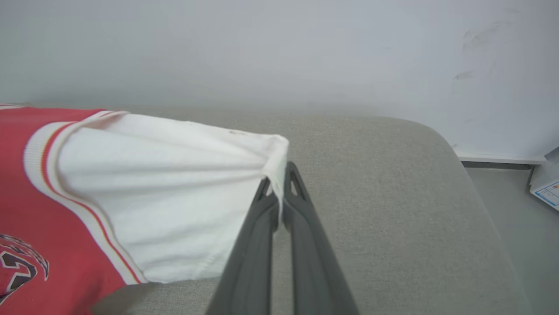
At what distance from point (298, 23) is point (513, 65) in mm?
501

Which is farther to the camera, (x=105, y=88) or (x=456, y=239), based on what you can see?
(x=105, y=88)

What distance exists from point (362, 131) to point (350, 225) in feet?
0.620

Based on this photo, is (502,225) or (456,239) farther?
(502,225)

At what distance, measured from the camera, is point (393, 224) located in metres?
0.280

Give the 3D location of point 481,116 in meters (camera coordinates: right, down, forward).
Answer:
(0.564, -0.108, 0.576)

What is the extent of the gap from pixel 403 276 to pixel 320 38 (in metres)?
0.434

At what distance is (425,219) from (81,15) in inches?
28.82

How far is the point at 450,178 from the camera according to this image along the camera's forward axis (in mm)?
336

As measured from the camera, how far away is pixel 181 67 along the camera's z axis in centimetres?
50.8

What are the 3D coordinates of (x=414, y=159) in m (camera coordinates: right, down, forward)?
(0.227, 0.007, 0.354)

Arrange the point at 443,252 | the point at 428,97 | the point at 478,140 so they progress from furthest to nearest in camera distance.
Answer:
the point at 478,140 > the point at 428,97 > the point at 443,252

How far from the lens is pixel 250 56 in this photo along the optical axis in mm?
478

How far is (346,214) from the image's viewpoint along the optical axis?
0.284 meters

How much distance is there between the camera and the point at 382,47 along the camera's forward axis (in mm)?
447

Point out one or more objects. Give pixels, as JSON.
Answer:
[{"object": "garment", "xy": [153, 196]}]

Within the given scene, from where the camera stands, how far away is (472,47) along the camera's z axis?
1.429 ft

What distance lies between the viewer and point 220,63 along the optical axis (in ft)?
1.623
